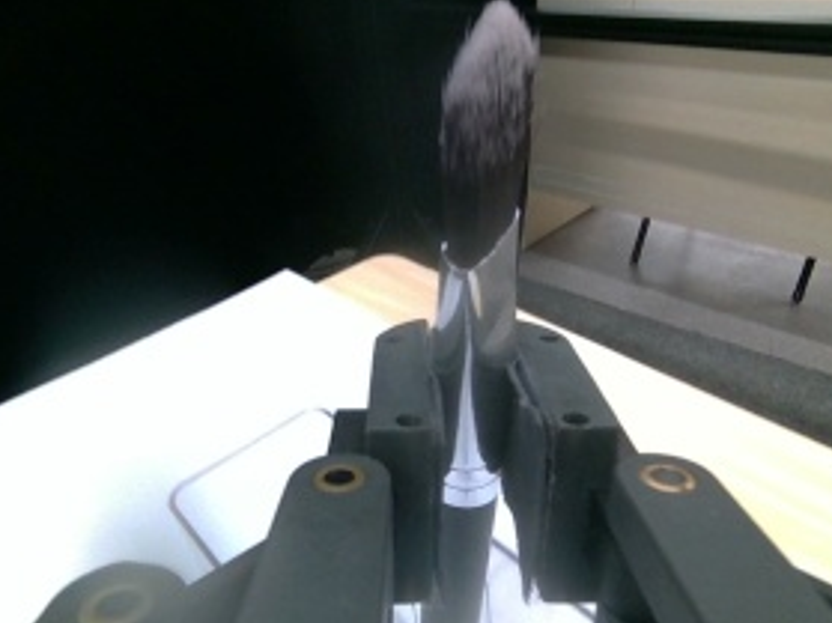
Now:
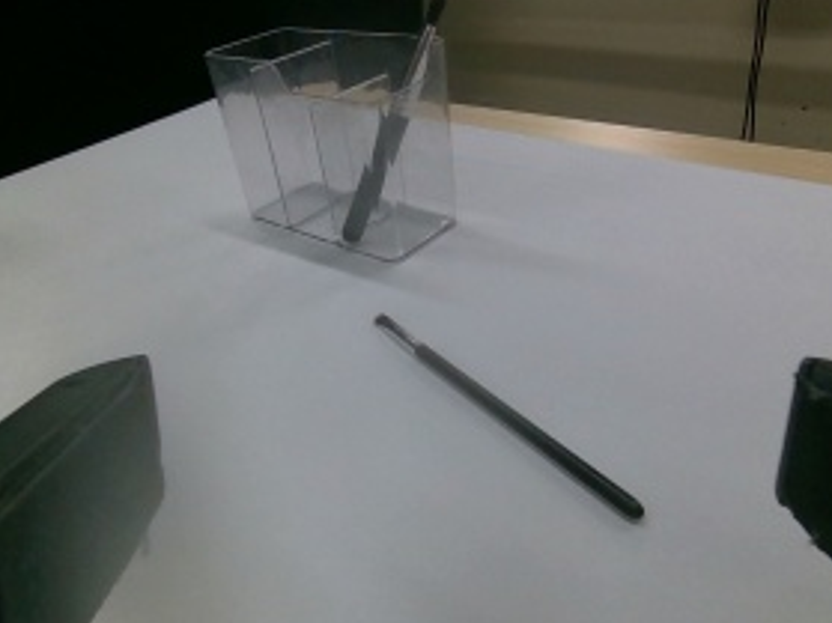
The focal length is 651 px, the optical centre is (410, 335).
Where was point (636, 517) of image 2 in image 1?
out of view
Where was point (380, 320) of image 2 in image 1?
out of view
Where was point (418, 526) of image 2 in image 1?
out of view
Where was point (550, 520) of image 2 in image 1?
out of view
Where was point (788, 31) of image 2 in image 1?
out of view
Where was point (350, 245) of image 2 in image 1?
out of view
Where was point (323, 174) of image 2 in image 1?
out of view
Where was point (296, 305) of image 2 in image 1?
out of view
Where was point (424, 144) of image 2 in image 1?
out of view
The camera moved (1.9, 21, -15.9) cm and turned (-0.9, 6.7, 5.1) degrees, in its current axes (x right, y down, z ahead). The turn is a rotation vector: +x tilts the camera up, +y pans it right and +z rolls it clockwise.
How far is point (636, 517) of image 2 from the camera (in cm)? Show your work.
In image 1: out of view, so can't triangulate
Estimated depth ≈ 19.6 cm
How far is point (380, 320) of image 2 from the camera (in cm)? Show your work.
In image 1: out of view, so can't triangulate
Estimated depth ≈ 29.6 cm
